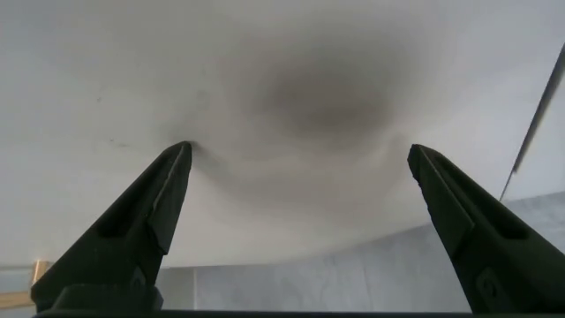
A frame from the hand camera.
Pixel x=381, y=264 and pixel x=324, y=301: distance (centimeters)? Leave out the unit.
17.1
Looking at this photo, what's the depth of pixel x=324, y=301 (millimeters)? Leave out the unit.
689
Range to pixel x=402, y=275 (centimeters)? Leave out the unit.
60.1
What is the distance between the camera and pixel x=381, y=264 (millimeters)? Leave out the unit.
630
